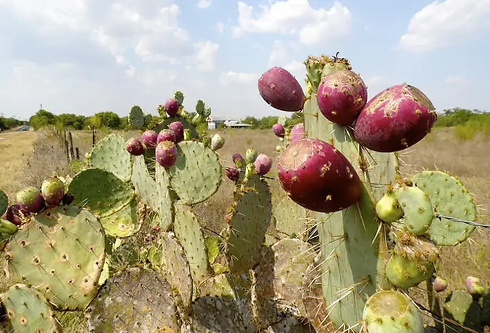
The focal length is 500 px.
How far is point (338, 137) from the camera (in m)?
0.495
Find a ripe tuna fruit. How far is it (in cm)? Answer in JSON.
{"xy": [318, 176], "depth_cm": 39.0}
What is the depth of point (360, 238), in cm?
48.6
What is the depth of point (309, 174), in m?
0.388
